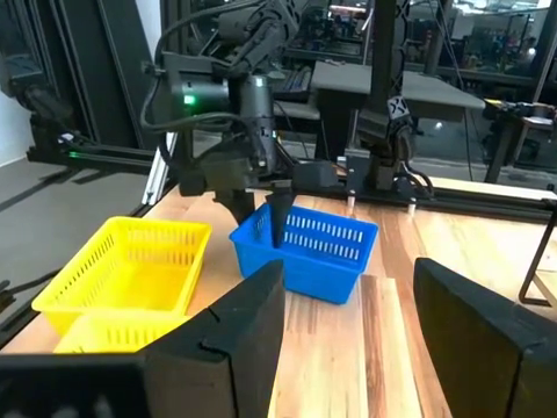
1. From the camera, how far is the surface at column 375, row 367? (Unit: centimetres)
34.0 cm
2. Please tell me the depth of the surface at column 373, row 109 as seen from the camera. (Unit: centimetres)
59.0 cm
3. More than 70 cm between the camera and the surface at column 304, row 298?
no
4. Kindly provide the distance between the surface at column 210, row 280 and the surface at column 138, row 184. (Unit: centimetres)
32.0 cm
